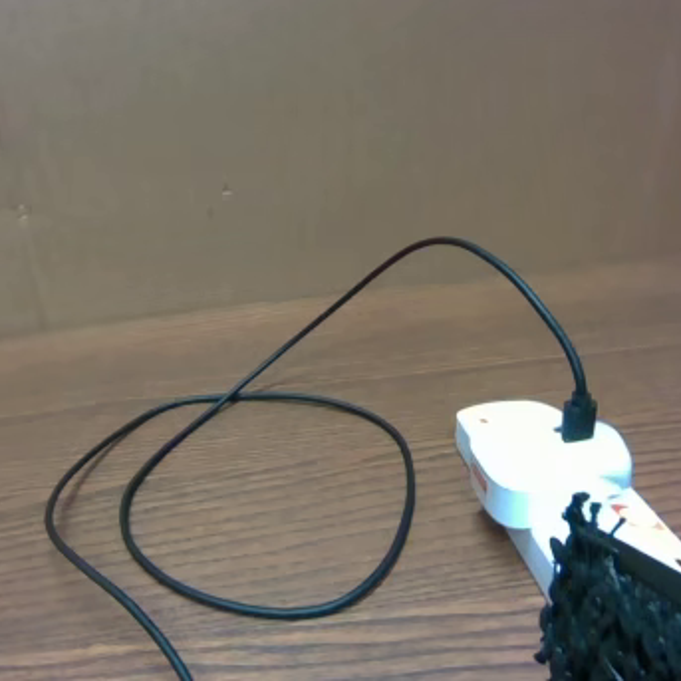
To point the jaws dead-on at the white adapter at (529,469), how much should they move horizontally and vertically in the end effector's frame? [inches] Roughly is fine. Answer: You'd move 5 in right and 5 in down.
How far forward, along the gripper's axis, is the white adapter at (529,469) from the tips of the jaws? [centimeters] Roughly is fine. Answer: It's 17 cm.
